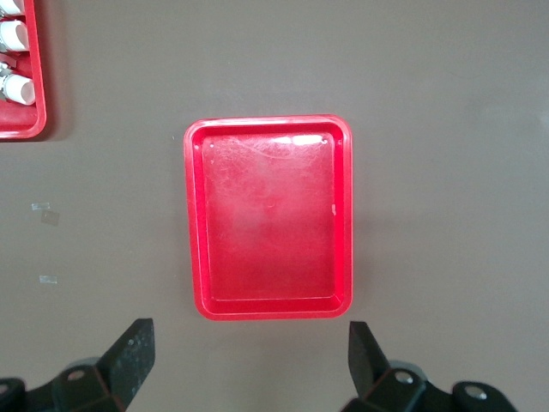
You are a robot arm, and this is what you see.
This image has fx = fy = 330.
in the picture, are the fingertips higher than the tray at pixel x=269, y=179 No.
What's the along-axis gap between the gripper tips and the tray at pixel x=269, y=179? About 0.403 metres.
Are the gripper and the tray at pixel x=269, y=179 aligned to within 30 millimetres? No.
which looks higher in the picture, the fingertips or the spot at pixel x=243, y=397 The fingertips.
